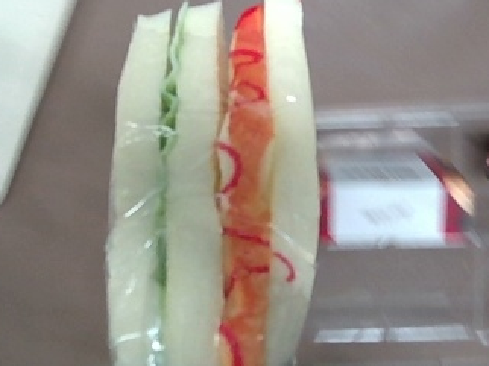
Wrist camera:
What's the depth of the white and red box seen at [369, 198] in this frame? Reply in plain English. Around 39.1 cm.
